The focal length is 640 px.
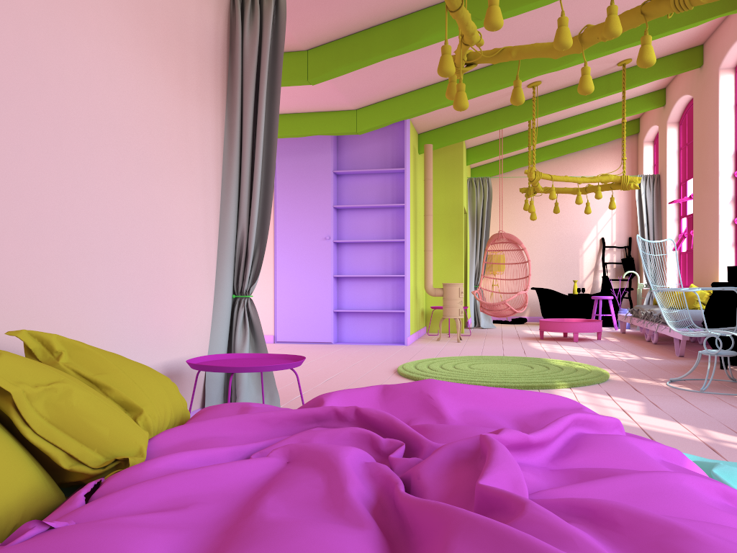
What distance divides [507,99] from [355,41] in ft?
13.0

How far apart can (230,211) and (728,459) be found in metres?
3.03

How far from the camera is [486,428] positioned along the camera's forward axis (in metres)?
1.91

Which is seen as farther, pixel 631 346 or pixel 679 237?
pixel 679 237

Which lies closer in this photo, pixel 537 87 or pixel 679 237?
pixel 537 87

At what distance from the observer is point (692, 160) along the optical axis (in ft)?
33.0

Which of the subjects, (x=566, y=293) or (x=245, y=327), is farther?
(x=566, y=293)

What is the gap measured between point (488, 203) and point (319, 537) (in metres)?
11.1

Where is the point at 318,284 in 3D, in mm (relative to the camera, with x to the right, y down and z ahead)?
(-678, 3, 8645)

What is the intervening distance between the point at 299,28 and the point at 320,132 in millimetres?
2528

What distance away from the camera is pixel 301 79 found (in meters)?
5.76

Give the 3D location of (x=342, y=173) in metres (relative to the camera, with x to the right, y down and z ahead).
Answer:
(-0.36, -1.51, 8.71)

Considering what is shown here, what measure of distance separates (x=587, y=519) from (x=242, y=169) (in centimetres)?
326

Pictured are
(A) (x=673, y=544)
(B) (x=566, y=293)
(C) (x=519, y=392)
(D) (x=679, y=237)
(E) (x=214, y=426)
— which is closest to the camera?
(A) (x=673, y=544)

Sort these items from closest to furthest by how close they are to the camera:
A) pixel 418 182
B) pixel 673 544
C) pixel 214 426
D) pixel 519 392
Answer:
pixel 673 544, pixel 214 426, pixel 519 392, pixel 418 182

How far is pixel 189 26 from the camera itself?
141 inches

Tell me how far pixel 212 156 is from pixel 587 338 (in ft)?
23.9

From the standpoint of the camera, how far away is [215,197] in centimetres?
392

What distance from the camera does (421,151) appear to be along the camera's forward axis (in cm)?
962

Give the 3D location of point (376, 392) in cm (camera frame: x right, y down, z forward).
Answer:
(3, 38, 223)

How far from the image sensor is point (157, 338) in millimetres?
3251

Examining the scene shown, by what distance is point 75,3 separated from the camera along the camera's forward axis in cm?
263

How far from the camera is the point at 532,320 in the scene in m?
13.4
